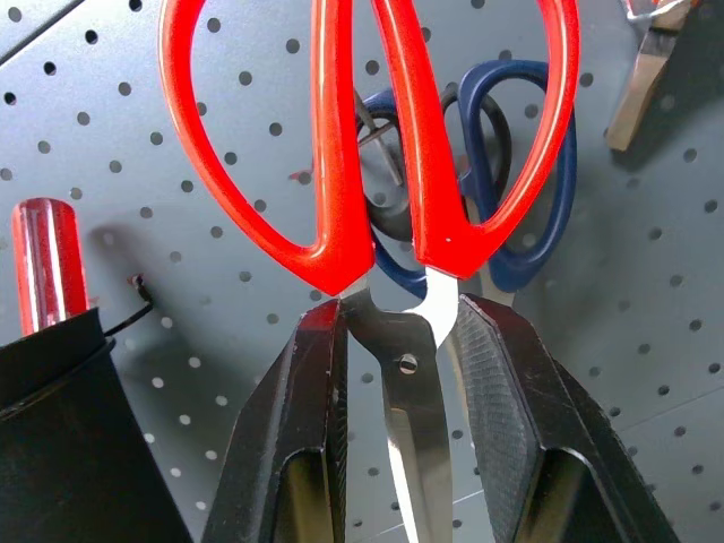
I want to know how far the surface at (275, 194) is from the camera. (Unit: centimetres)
22.1 cm
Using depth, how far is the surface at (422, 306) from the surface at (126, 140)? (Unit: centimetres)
19.2 cm
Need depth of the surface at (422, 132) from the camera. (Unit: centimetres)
9.0 cm
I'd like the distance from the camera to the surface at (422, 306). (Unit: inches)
4.0 in
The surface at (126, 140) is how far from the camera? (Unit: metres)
0.220 m
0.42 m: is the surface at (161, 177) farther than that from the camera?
Nope
